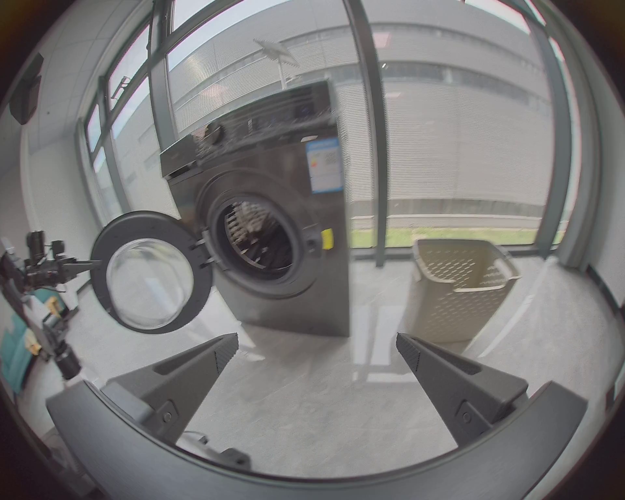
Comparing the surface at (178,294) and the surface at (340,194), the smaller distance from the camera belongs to the surface at (340,194).
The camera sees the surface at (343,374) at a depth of 21 in.
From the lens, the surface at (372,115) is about 24 in away.
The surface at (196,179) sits 16 in from the camera.
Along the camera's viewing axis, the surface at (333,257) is 18 in out.
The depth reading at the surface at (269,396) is 19 in.
